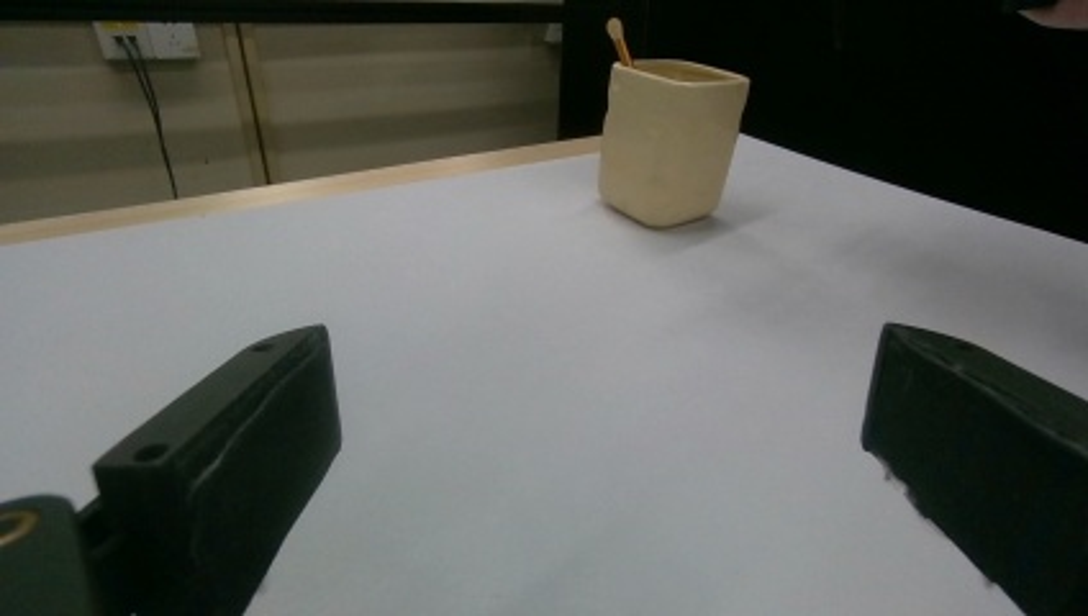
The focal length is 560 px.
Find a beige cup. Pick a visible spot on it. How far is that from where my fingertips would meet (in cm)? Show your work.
Where the fingertips would meet: pixel (592, 345), depth ≈ 11.4 cm
Beige cup: pixel (678, 98), depth ≈ 37.6 cm
Forward = object depth - fingertip depth = 37.6 - 11.4 = 26.2 cm
Right of the fingertips ≈ 8.1 cm
Down from the fingertips ≈ -15.0 cm
Straight-line distance = sqrt(forward^2 + right^2 + down^2) = sqrt(26.2^2 + 8.1^2 + (-15.0)^2) = 31.3 cm
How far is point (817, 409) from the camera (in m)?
0.272
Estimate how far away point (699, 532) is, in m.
0.209
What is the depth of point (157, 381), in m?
0.252
